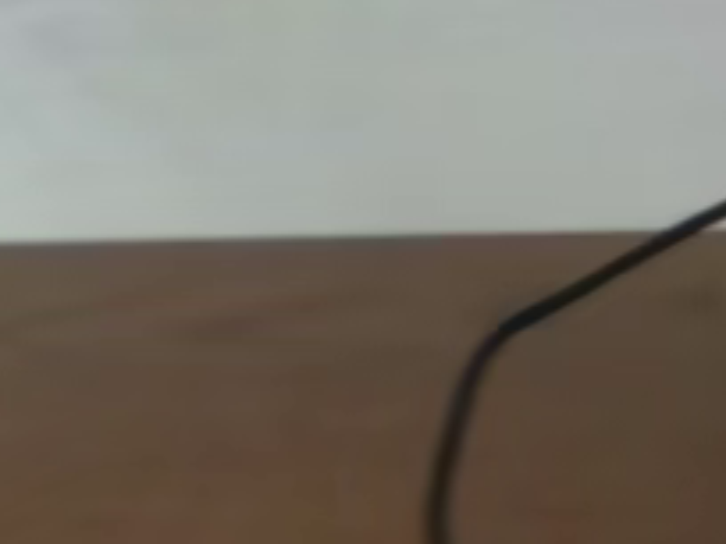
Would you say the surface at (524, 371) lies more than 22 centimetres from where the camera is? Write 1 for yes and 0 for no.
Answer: 1
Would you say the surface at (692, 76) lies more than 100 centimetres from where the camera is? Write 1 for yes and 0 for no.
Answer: 0
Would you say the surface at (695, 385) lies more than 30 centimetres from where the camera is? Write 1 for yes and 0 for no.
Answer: 1
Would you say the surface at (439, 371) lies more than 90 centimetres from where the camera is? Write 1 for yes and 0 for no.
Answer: 0
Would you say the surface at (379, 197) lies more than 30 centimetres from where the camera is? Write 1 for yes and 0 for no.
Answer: 1
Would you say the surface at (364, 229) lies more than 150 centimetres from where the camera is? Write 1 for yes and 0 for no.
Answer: 0
